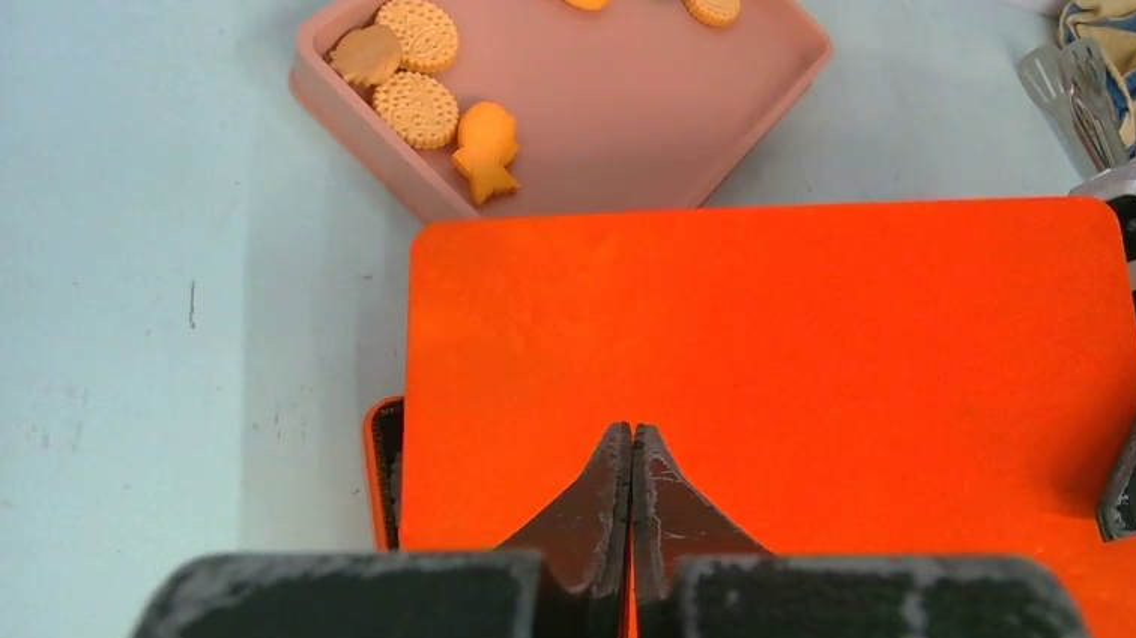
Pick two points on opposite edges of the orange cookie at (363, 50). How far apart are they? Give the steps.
Physical size ≈ 3.4 cm
Edge pixels: (347, 34), (390, 78)
Size in pixels = √((390 − 347)² + (78 − 34)²) = 62 px
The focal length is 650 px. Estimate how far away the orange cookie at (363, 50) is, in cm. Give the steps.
Depth = focal length × physical size / size in pixels = 650 × 3.4 / 62 = 35.6 cm
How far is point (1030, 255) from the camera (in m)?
0.270
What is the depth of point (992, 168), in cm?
61.4
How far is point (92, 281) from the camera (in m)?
0.306
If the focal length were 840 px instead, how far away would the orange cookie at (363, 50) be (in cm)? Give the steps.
Depth = focal length × physical size / size in pixels = 840 × 3.4 / 62 = 46.1 cm
